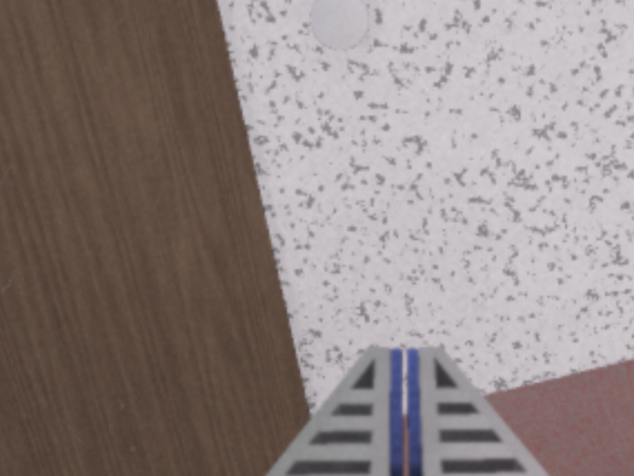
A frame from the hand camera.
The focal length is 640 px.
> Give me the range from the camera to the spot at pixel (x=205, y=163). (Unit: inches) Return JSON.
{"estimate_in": 8.5}
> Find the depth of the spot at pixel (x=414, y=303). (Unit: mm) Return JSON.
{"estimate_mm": 223}
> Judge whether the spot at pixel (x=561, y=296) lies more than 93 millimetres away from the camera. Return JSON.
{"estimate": true}
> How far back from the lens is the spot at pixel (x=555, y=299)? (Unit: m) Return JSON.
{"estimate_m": 0.217}
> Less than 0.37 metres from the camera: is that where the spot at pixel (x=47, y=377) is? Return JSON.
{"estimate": true}
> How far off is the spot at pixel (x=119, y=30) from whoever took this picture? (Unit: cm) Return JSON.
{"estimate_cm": 20.7}
